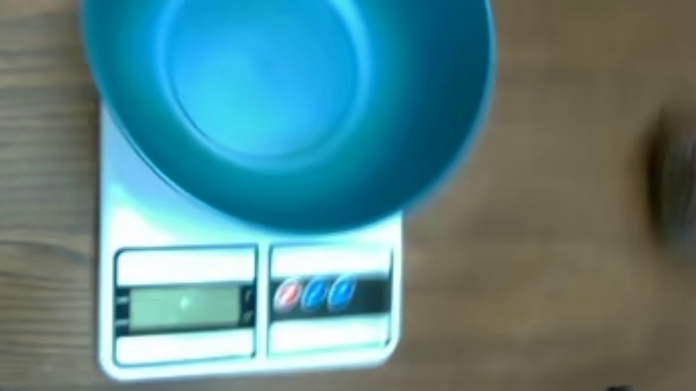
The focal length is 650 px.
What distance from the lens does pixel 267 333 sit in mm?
320

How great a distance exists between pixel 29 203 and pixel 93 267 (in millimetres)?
42

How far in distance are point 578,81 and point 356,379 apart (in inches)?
9.45

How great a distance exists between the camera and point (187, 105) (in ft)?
0.968

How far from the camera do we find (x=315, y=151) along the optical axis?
0.318 m

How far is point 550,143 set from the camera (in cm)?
41.7

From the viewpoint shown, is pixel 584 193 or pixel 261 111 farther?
pixel 584 193

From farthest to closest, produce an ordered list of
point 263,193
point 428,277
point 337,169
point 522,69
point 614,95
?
point 614,95, point 522,69, point 428,277, point 337,169, point 263,193

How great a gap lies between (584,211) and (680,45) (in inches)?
5.92

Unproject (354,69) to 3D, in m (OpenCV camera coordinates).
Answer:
(0.003, -0.063, 0.326)

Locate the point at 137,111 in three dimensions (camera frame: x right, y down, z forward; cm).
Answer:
(-8.6, -3.4, 26.3)

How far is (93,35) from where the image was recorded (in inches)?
8.69

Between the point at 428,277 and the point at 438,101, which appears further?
the point at 428,277

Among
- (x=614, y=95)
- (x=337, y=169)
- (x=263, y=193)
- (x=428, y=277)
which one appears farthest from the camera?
(x=614, y=95)

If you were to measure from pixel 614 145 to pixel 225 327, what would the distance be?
0.283m

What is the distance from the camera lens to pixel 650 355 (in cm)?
43.3

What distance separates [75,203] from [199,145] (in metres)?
0.070

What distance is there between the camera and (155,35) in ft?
0.934

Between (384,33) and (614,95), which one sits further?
(614,95)

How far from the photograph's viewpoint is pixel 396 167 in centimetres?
29.5

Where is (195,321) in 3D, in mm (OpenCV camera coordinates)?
(-73, 60, 306)

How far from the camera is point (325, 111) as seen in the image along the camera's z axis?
0.321m
